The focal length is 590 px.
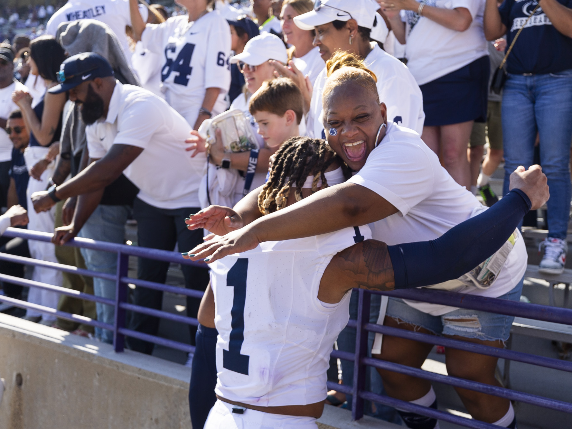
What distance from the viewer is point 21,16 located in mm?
26550

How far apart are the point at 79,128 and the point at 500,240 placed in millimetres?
3351

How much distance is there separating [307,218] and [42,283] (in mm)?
2922

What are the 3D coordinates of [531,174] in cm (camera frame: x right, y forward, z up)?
(81, 197, 13)

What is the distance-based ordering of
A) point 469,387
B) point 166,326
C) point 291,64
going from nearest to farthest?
point 469,387 → point 291,64 → point 166,326

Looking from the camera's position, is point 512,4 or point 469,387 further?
point 512,4

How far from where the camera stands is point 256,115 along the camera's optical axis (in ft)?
10.1

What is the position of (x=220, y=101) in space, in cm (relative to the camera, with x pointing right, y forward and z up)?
(-54, 485, 93)

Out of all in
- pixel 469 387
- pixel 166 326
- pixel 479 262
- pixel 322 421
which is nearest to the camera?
pixel 479 262

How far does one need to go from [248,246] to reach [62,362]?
2.73 meters

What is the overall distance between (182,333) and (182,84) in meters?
2.02

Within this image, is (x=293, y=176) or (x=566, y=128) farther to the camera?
(x=566, y=128)

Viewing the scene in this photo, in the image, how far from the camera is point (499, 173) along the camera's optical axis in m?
5.87

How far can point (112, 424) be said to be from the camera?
3.74 m

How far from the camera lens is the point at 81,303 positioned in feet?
15.9

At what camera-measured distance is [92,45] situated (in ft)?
14.8

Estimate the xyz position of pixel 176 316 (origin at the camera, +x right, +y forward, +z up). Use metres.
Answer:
(-0.63, 3.38, -0.59)

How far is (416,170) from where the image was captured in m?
2.01

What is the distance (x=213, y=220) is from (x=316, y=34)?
145 cm

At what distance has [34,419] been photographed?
4.15m

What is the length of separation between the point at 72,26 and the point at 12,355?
2.55 metres

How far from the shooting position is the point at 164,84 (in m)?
4.89

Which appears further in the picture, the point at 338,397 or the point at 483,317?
the point at 338,397
